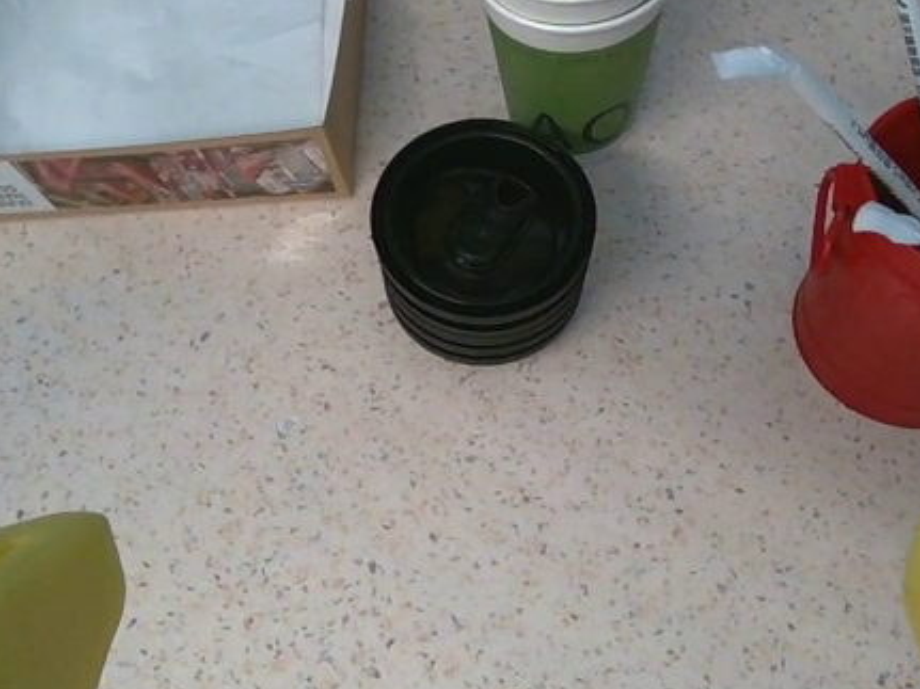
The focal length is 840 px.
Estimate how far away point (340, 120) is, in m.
0.414
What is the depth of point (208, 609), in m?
0.330
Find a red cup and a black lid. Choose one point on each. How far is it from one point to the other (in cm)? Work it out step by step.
Red cup: pixel (910, 342), depth ≈ 29.7 cm
Black lid: pixel (483, 207), depth ≈ 35.5 cm
Gap in the image plane ≈ 16.2 cm
Depth gap = 35.5 − 29.7 = 5.8 cm
Distance = √(gap in the image plane² + depth gap²) = √(16.2² + 5.8²) = 17.2 cm
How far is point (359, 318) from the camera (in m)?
0.394
